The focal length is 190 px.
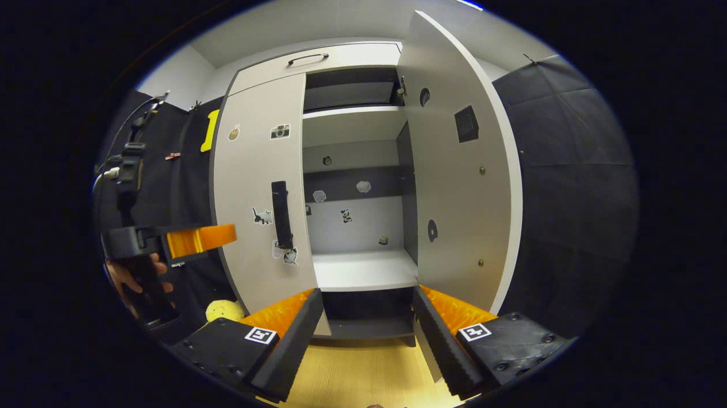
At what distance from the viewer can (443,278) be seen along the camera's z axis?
22.8cm

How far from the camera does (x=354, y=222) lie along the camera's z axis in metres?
0.631

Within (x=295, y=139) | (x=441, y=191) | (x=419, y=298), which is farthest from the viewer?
(x=295, y=139)

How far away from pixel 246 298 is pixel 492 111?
2.012 ft

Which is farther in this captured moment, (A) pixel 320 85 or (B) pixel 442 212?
(A) pixel 320 85

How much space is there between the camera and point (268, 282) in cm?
35.2

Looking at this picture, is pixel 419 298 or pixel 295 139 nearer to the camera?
pixel 419 298

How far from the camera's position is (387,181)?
61.9cm

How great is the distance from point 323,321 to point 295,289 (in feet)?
0.445

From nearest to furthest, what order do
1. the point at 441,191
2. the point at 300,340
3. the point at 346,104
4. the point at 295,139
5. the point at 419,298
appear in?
the point at 300,340 < the point at 419,298 < the point at 441,191 < the point at 295,139 < the point at 346,104

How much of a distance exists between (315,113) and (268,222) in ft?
1.003

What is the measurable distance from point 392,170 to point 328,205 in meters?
0.262

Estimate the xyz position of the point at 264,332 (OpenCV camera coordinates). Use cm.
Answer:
(-5.4, 7.8, 6.4)

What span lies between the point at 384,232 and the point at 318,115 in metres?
0.469

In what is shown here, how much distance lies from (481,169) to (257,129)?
1.401 feet

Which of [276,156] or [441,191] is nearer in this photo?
[441,191]

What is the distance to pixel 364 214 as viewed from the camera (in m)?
0.628

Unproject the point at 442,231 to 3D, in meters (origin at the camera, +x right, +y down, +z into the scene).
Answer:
(0.111, 0.044, 0.239)

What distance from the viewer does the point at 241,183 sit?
0.339m

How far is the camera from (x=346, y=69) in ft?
1.195

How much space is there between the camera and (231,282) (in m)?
0.351

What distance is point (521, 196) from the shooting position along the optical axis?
9.9 cm

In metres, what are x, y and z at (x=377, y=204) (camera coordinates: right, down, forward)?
(0.047, 0.000, 0.624)
